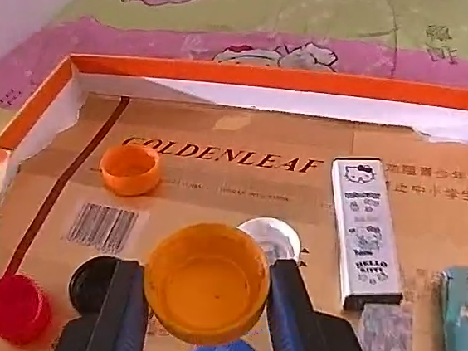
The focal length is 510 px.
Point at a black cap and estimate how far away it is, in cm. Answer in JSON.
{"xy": [93, 282], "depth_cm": 21.1}
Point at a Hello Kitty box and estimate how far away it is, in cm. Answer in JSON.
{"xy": [365, 232], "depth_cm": 21.6}
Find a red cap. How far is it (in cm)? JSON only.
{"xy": [18, 309], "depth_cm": 20.5}
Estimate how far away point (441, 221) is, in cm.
23.1
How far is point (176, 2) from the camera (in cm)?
45.0
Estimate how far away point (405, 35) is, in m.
0.37
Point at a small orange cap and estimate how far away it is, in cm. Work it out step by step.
Pixel: (130, 168)
Edge pixels: (99, 175), (159, 162)
Size in the image = sqrt((159 - 99)^2 + (175 - 162)^2) = 61 px
Actual size ≈ 3.2 cm
Distance = focal length * actual size / size in the image = 510 * 3.2 / 61 = 26.8 cm
